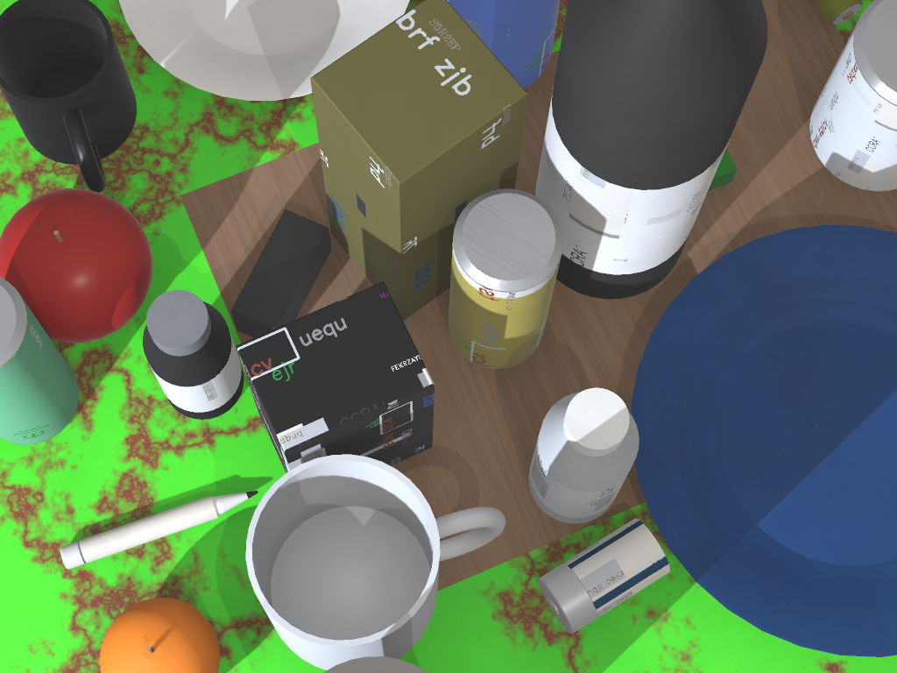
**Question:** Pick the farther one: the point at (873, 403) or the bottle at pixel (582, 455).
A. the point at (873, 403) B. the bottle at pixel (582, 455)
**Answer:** A

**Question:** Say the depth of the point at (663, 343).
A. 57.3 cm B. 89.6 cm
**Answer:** B

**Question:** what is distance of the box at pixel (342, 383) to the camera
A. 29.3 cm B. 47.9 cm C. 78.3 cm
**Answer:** C

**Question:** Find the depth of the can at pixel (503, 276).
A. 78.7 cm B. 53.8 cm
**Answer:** A

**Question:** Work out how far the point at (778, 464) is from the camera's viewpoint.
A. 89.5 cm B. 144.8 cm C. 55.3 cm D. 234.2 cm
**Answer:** A

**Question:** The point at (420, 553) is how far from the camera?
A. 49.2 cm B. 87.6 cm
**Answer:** B

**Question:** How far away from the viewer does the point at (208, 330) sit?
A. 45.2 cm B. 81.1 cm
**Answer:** B

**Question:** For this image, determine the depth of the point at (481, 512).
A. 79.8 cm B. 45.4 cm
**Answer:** A

